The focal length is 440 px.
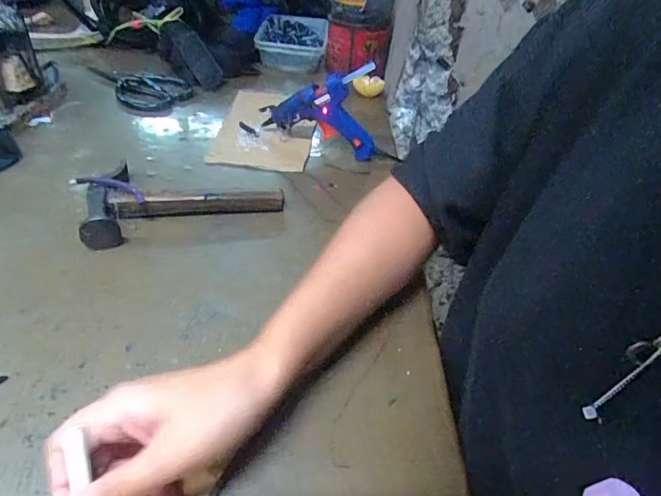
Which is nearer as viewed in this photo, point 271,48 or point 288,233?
point 288,233

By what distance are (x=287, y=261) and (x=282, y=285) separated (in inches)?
1.35

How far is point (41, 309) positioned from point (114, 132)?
0.957 ft

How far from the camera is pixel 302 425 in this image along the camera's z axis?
30.0 centimetres

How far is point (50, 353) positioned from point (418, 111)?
0.526m

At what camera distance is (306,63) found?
752mm

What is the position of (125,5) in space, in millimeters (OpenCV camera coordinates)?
(-383, -454, 831)

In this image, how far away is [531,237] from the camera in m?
0.280

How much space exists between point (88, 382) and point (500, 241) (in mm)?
298

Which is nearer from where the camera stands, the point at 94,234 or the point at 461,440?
the point at 461,440

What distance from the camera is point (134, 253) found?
0.408 metres

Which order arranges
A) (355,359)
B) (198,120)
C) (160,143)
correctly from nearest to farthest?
1. (355,359)
2. (160,143)
3. (198,120)

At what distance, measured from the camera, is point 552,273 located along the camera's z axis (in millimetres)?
274

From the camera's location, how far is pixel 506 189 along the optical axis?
0.290 meters

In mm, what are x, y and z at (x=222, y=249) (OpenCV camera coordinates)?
(-103, 1, 420)

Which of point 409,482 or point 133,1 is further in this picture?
point 133,1

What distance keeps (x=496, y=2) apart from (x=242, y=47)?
1.318 ft

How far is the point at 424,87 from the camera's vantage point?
0.594 meters

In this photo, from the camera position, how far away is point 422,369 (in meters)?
0.339

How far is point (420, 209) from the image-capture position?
0.341m

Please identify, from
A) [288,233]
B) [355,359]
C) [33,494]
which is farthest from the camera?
[288,233]

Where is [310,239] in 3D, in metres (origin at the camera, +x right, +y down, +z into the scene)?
(-0.020, -0.008, 0.445)

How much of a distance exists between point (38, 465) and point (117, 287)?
0.146 m
